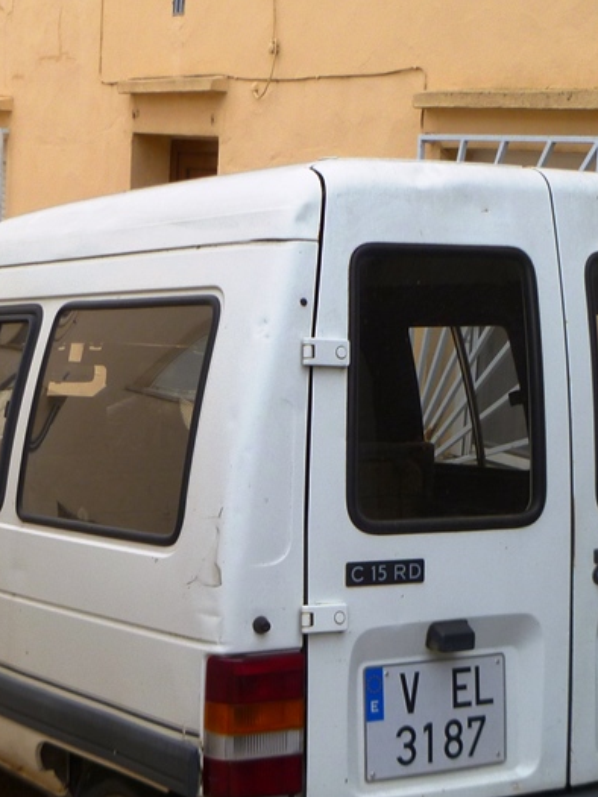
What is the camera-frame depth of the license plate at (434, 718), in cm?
278.5
